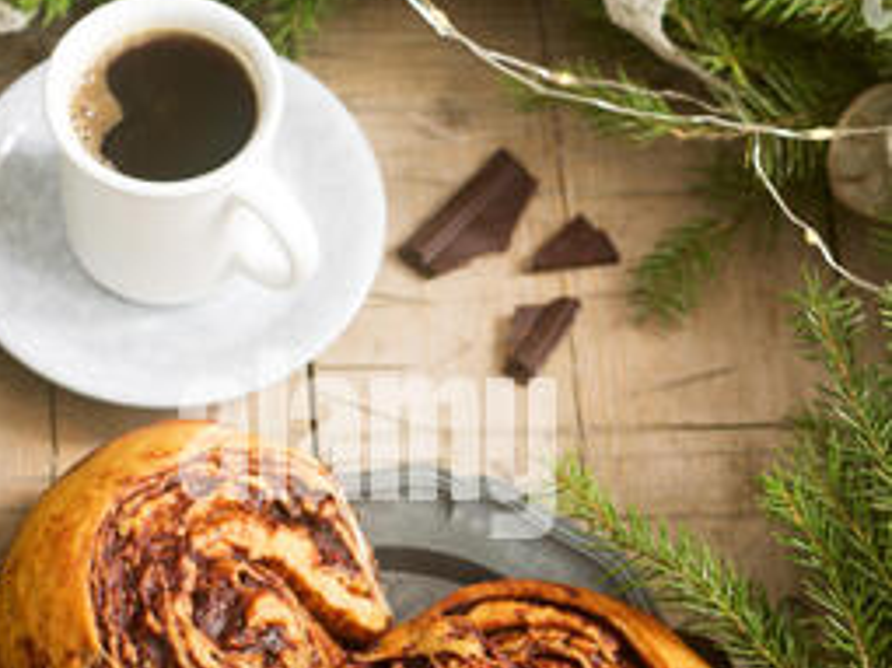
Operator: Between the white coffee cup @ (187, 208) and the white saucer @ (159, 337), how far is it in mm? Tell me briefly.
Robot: I'd say 53 mm.
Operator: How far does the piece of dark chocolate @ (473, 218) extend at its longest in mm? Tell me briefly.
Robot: It's 45 mm long.
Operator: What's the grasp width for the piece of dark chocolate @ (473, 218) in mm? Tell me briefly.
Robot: Maybe 21 mm.
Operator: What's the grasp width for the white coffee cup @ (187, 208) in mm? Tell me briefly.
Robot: Maybe 64 mm.
